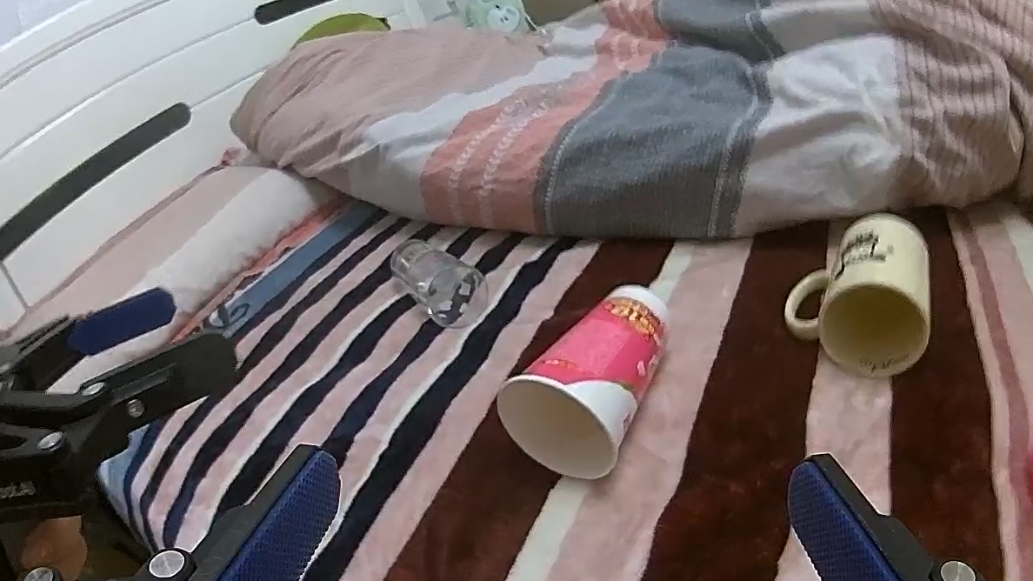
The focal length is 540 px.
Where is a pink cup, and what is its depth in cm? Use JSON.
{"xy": [571, 404], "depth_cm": 29.8}
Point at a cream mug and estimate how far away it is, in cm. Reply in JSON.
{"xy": [871, 325], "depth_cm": 32.8}
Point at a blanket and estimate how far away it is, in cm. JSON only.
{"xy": [726, 102], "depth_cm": 48.8}
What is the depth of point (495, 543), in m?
0.302
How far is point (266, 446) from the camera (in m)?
0.416
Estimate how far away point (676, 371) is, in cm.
37.8
